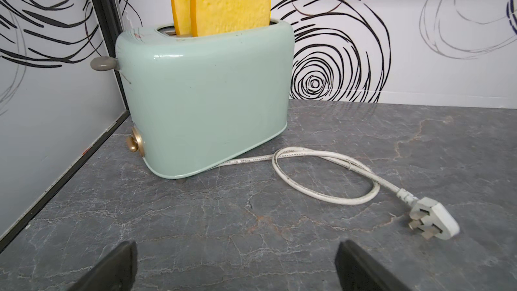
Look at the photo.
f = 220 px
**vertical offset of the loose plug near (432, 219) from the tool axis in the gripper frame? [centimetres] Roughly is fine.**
down 9

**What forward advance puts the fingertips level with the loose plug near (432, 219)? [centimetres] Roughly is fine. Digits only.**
9

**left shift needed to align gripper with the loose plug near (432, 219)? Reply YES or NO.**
NO

